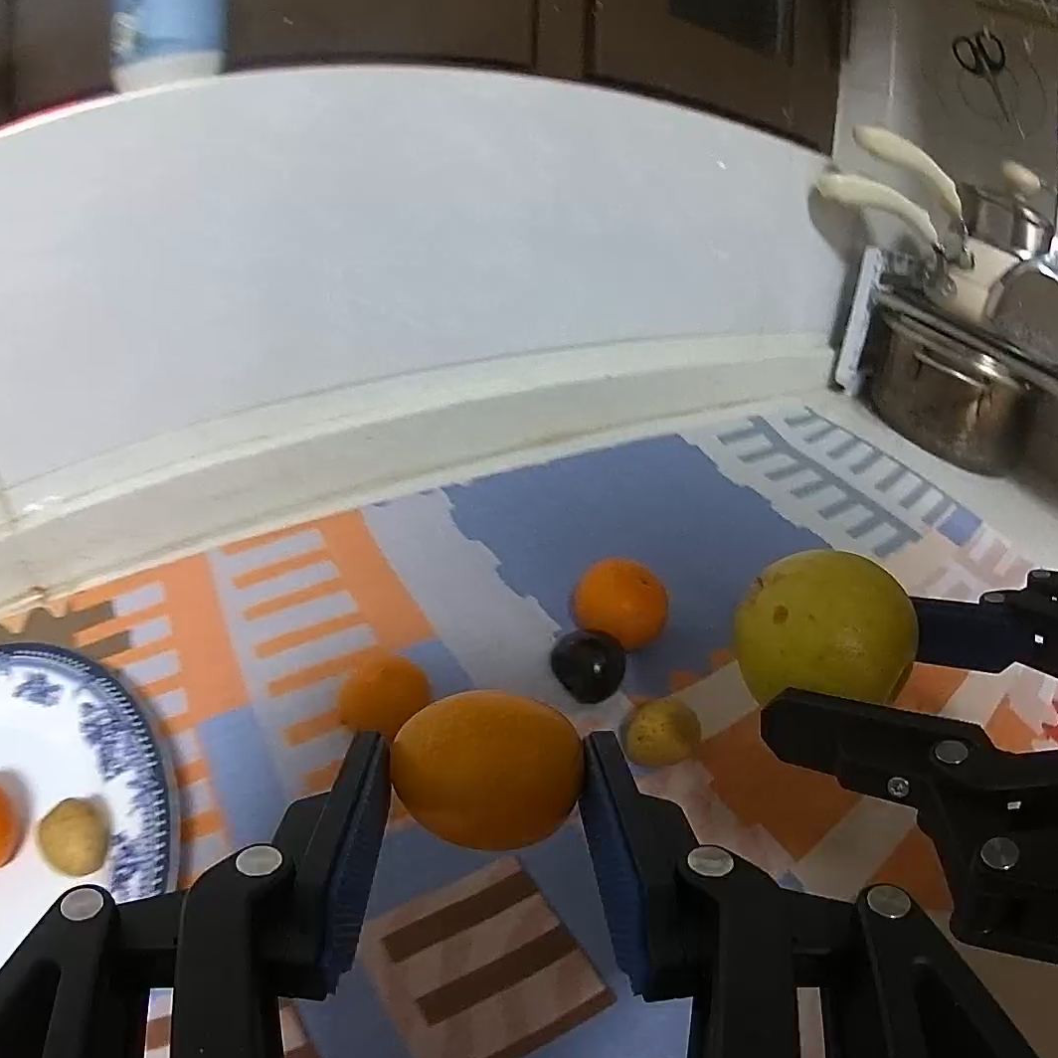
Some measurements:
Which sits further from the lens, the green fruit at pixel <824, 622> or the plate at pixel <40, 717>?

I think the plate.

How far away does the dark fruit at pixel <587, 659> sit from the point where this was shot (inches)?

About 9.0 inches from the camera.

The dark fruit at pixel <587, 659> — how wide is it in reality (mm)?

The dark fruit at pixel <587, 659>: about 30 millimetres.

